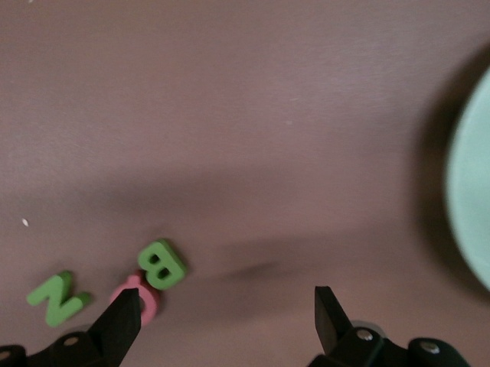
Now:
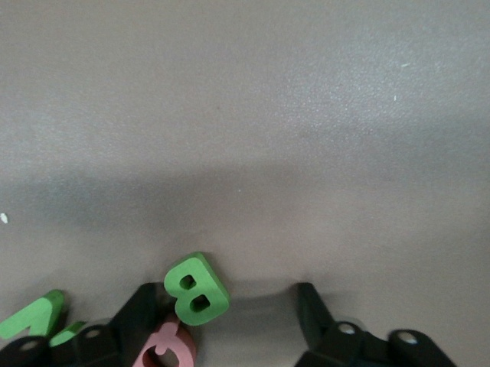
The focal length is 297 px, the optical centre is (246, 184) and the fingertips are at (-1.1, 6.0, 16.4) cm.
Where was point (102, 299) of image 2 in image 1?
[98, 275]
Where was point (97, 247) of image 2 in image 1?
[91, 238]
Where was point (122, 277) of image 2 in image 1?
[112, 259]
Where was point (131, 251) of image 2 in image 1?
[116, 240]
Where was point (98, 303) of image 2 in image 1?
[95, 278]
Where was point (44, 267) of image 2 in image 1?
[55, 254]
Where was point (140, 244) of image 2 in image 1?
[121, 235]
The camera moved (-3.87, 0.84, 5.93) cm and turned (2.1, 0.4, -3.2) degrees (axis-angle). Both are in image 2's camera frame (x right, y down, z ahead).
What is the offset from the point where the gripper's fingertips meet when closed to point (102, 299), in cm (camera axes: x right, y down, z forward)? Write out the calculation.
In image 1: (98, 275)
Lens distortion: small
Without the rotation = (98, 275) rotated by (-2.1, -0.4, 3.2) degrees = (88, 279)
Parallax in y = 279 − 299 = -20 px
Pixels from centre = 279 − 184 = 95 px
Depth = (focal length × move down − pixels from centre × move ahead) / parallax = (297 × 0.84 − 95 × 5.93) / (-20) = (249.48 − 563.35) / (-20) = -313.87 / (-20) = 15.7 cm
Right of the camera = (x − centre x) × depth / focal length = (102 − 246) × 15.7 / 297 = -7.6 cm
Down from the camera = (y − centre y) × depth / focal length = (299 − 184) × 15.7 / 297 = 6.1 cm
From the fingertips = (right, down, depth) − fingertips = (-7.6, 6.1, 15.7) − (-1.1, 6.0, 16.4) = (-6.5, 0.1, -0.7) cm
Between the fingers? no
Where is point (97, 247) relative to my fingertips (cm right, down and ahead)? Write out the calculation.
In image 1: (91, 238)
Lens distortion: small
Without the rotation = (91, 238) rotated by (-2.1, -0.4, 3.2) degrees = (84, 241)
Parallax in x = 84 − 97 = -13 px
Pixels from centre = 84 − 246 = -162 px
Depth = (focal length × move right − pixels from centre × move ahead) / parallax = (297 × (-3.87) − (-162) × 5.93) / (-13) = (-1149.39 − (-960.66)) / (-13) = -188.73 / (-13) = 14.5 cm
Right of the camera = (x − centre x) × depth / focal length = (97 − 246) × 14.5 / 297 = -7.3 cm
Down from the camera = (y − centre y) × depth / focal length = (247 − 184) × 14.5 / 297 = 3.1 cm
From the fingertips = (right, down, depth) − fingertips = (-7.3, 3.1, 14.5) − (-1.1, 6.0, 16.4) = (-6.2, -2.9, -1.9) cm
Between the fingers? no
